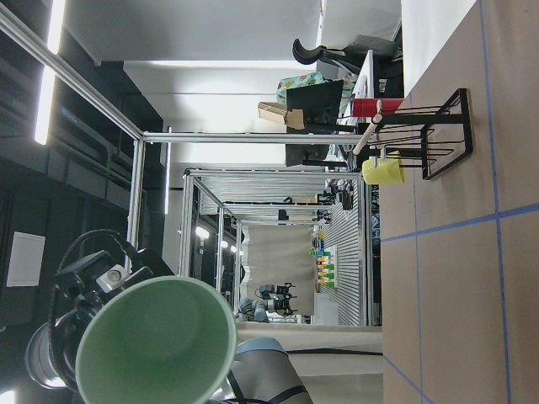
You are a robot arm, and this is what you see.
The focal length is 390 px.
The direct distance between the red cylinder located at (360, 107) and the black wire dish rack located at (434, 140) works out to 46.2 cm.
